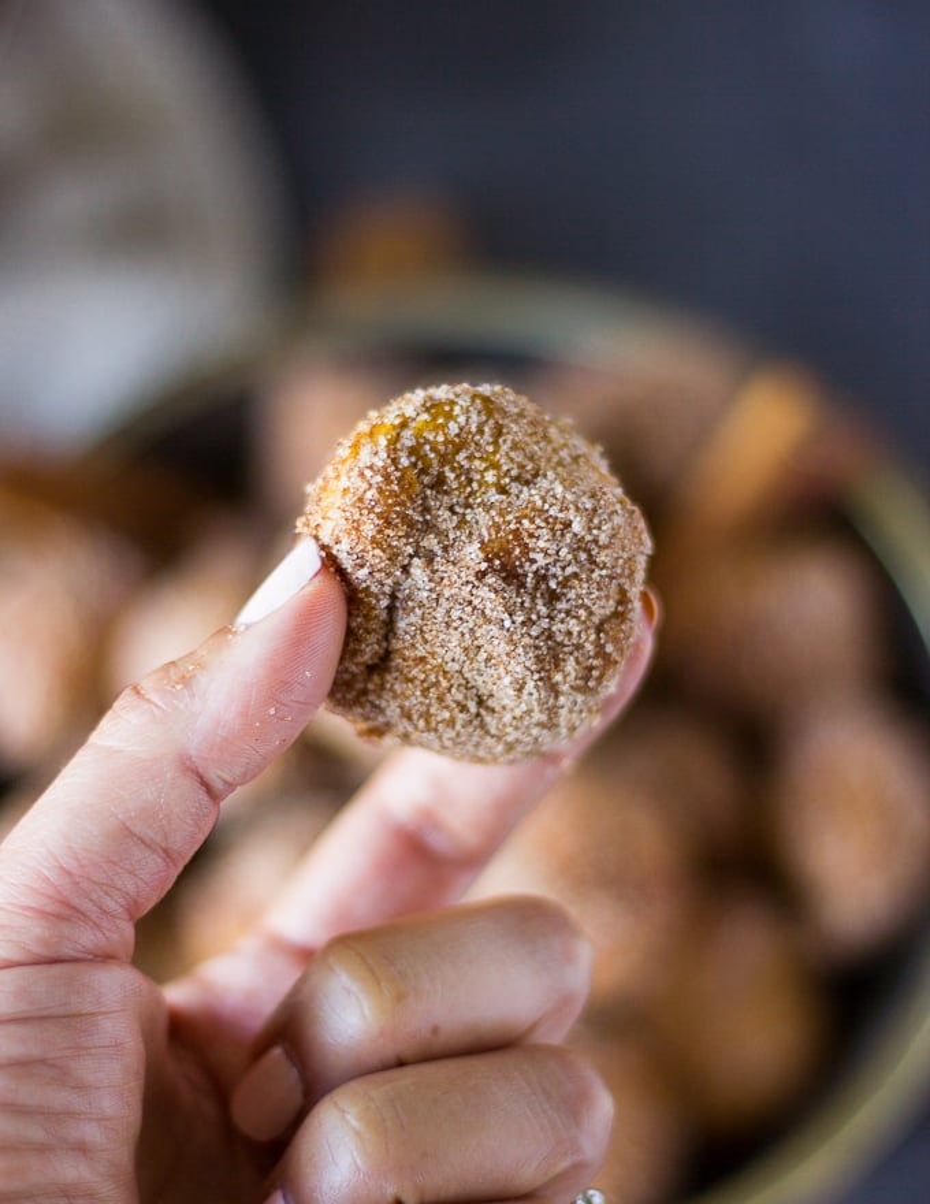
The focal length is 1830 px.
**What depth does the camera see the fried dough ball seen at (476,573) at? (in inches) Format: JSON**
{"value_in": 7.3}

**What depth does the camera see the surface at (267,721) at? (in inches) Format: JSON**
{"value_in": 7.2}

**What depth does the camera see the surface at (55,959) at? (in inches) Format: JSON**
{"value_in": 7.3}

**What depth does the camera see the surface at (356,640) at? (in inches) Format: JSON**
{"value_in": 7.4}

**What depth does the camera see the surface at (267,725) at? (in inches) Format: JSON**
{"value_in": 7.2}

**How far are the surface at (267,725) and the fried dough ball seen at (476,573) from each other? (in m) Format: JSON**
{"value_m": 0.026}

